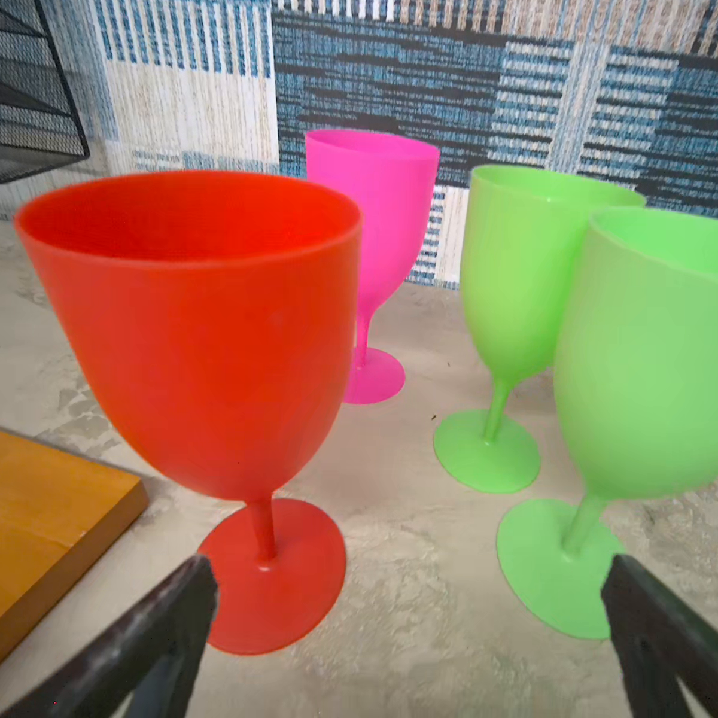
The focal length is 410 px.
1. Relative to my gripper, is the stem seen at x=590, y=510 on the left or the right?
right
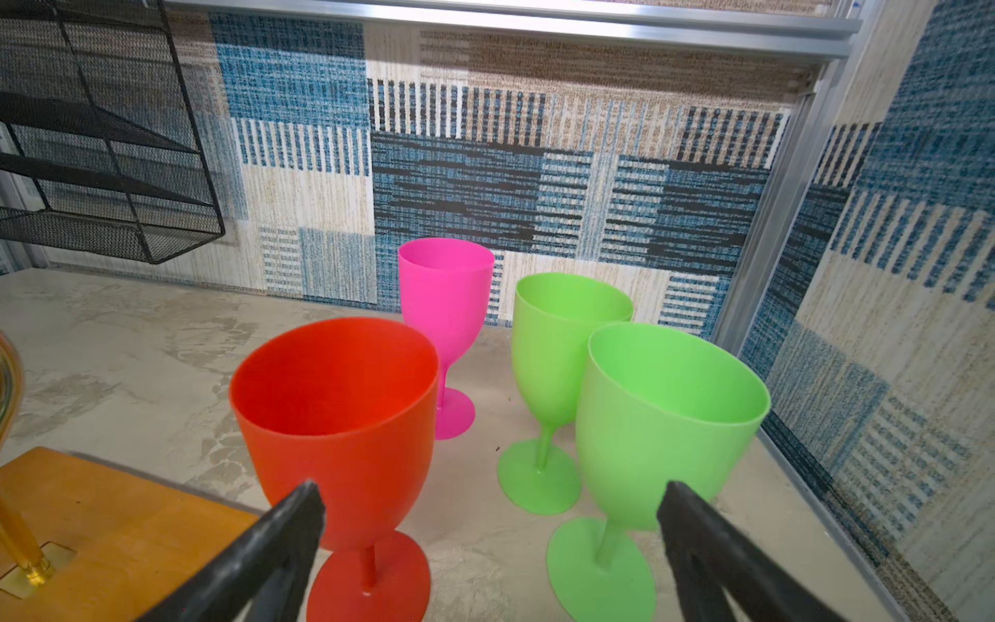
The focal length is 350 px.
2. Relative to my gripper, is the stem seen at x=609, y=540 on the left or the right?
right
